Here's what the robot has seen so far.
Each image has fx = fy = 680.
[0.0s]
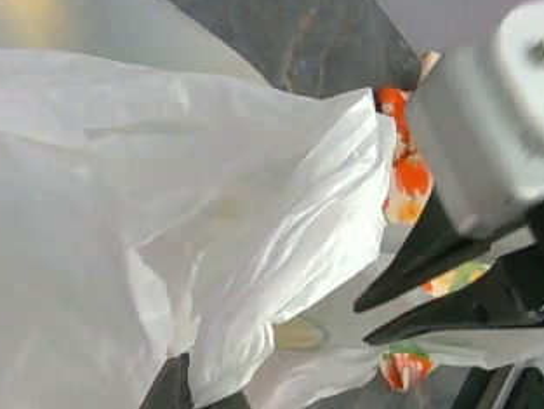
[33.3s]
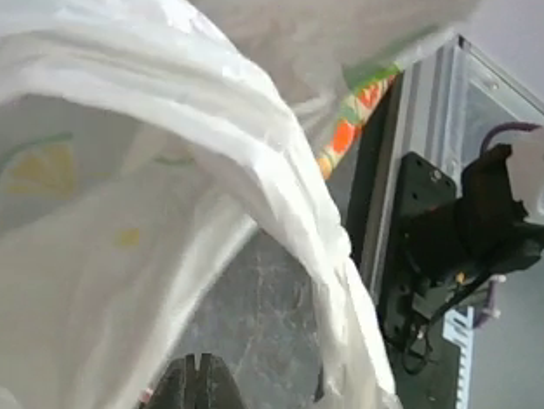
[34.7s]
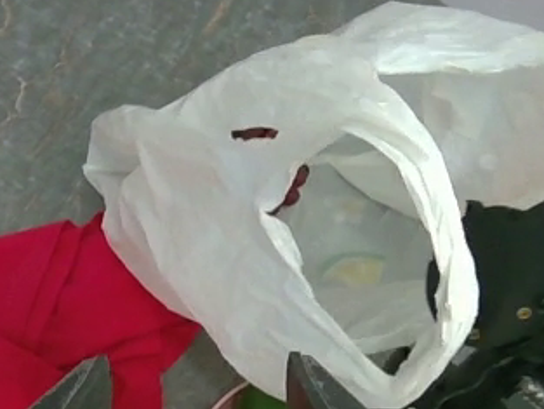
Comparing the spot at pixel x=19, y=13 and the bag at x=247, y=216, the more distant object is the spot at pixel x=19, y=13.
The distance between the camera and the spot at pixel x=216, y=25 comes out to 73.9 centimetres.
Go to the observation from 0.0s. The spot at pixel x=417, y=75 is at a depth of 72.4 centimetres.
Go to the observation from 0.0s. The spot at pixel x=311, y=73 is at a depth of 63.1 centimetres.
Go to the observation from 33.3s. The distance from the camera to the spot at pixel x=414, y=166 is 67.2 centimetres.
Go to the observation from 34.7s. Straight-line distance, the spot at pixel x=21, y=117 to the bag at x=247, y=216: 34.4 centimetres.
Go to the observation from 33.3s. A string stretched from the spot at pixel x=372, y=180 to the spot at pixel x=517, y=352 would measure 22.6 centimetres.
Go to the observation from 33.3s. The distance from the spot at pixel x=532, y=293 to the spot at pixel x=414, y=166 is 20.0 centimetres.
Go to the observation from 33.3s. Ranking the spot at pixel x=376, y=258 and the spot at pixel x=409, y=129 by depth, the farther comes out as the spot at pixel x=409, y=129.
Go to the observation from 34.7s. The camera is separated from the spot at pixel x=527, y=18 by 87.2 centimetres.
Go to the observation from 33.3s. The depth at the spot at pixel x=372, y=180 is 65.2 centimetres.
